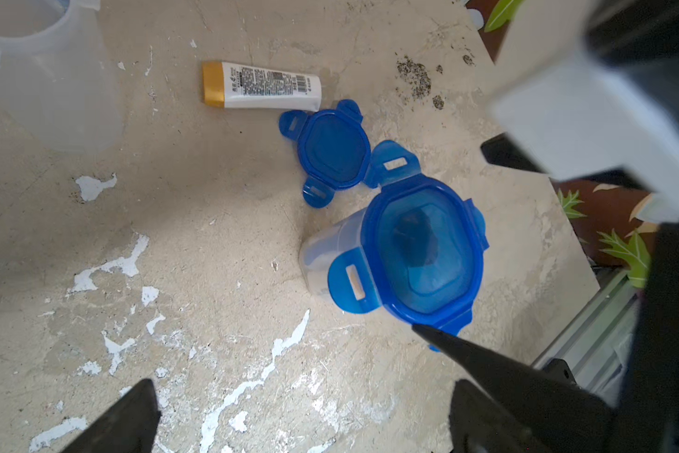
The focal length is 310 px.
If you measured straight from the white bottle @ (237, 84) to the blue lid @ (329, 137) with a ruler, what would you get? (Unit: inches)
It's about 4.2in.

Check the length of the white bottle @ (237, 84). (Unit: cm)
Roughly 11.6cm.

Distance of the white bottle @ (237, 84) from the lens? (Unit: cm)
Depth: 29.8cm.

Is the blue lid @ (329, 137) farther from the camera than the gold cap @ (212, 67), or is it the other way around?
The more distant is the blue lid.

